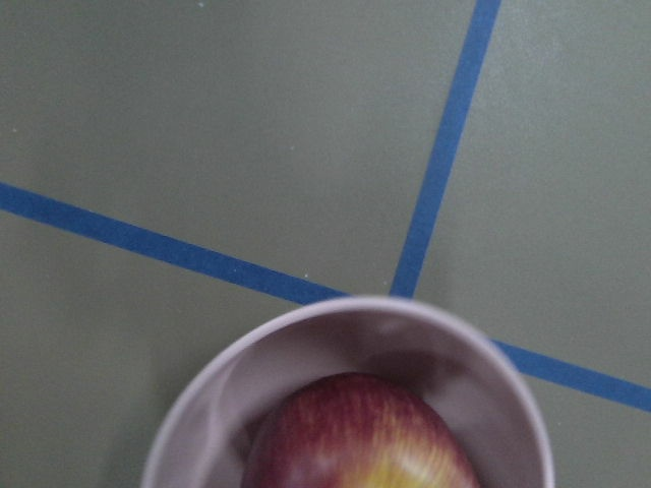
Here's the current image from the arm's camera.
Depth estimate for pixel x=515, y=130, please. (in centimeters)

19.6 cm

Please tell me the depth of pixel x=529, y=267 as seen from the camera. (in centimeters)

19.9 cm

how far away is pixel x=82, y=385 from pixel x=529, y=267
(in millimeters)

188 mm

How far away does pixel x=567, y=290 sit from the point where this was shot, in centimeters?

20.0 cm

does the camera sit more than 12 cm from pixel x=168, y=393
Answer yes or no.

Yes

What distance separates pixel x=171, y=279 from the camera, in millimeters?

187 mm

